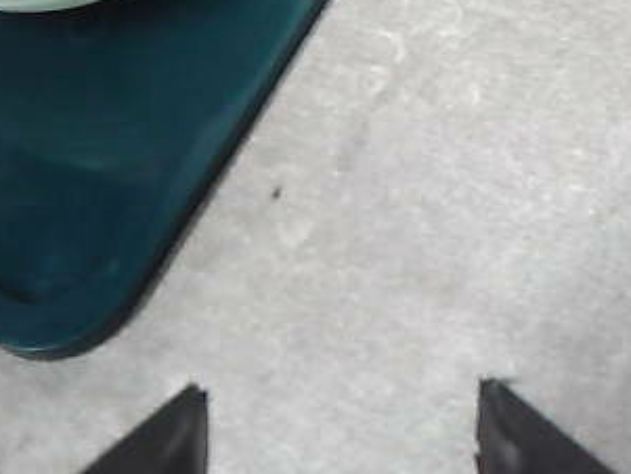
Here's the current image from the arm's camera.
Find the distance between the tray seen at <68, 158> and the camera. 10.9 inches
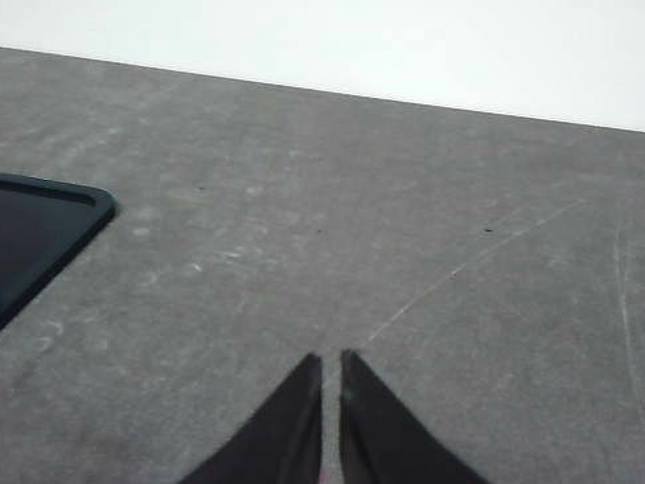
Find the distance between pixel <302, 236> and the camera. 16.9 inches
